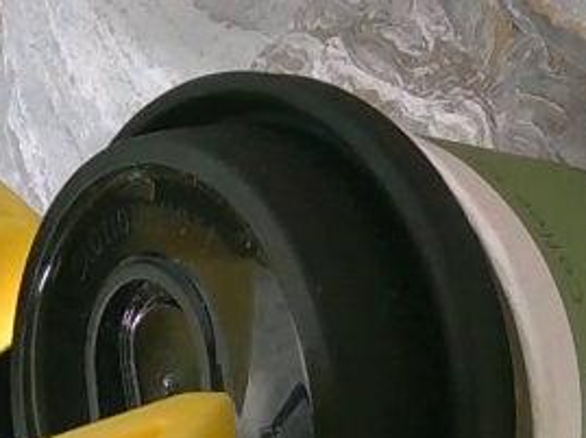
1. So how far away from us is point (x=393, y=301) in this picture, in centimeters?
Its depth is about 10.7 centimeters.
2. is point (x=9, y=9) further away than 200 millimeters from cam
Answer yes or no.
yes
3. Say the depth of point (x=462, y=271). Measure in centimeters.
Somewhere near 10.4 centimeters.
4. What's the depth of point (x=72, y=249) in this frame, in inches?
Around 5.4 inches.
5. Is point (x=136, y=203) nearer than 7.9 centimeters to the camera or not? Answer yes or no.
no
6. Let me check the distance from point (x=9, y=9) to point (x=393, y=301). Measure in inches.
I'd say 13.7 inches.
